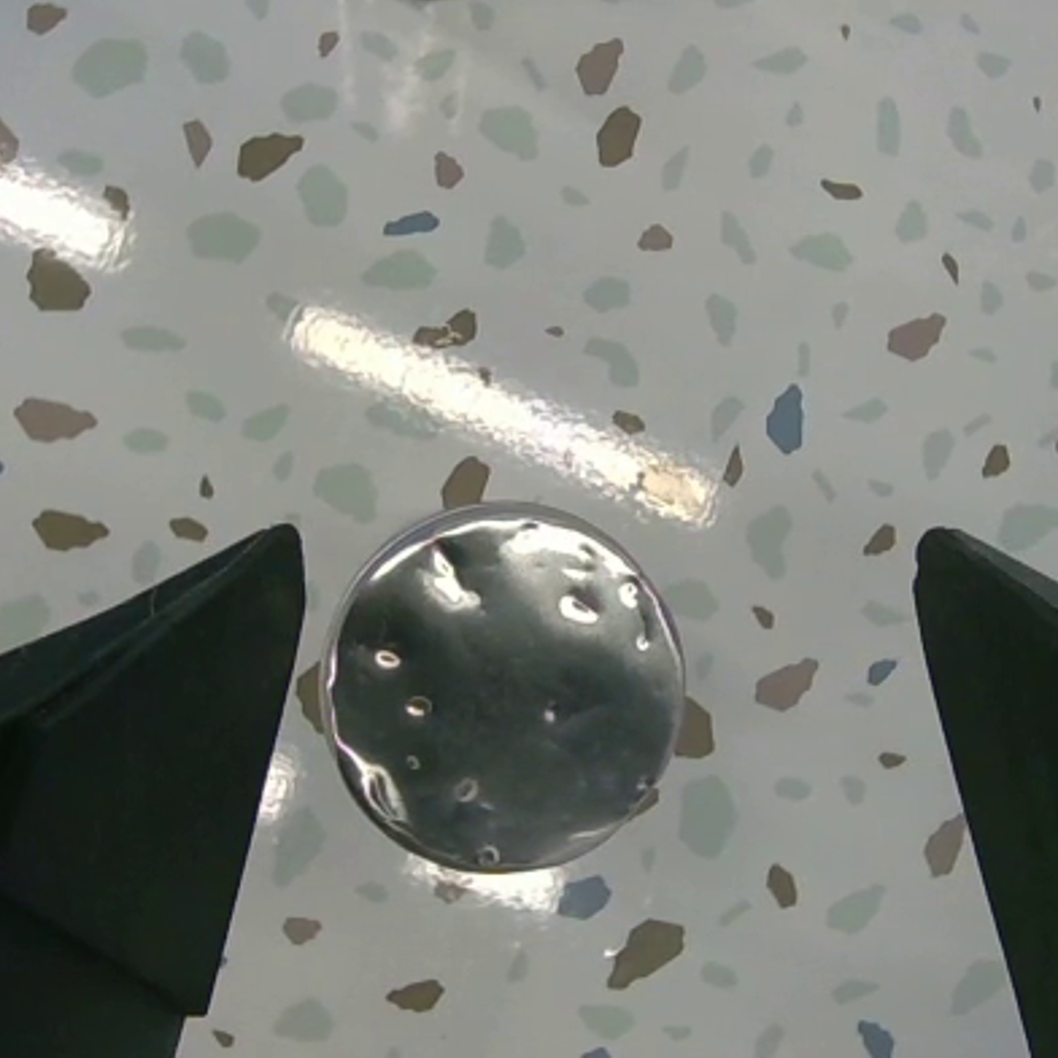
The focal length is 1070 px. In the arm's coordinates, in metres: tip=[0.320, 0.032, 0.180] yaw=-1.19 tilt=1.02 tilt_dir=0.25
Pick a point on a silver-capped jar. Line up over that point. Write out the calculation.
Silver-capped jar: pixel (506, 686)
Spot straight below the gripper: (584, 555)
Error right in the image ≈ -0.013 m
Error up in the image ≈ -0.021 m
Image right, in the arm's axes = (cos(yaw), sin(yaw)) = (cos(-1.19), sin(-1.19)) = (0.372, -0.928)
Image up, in the arm's axes = (-sin(yaw), cos(yaw)) = (0.928, 0.372)
Move = error right × image right + error up × image up = -0.013 × (0.372, -0.928) + (-0.021) × (0.928, 0.372) = (-0.024, 0.004) m
Goal = tip + move = (0.320, 0.032) + (-0.024, 0.004) = (0.296, 0.036) m
Distance to move = √((-0.024)² + 0.004²) = 0.024 m
Lined up to begin with (within 0.02 m)? 0.024 ≥ 0.02, so no
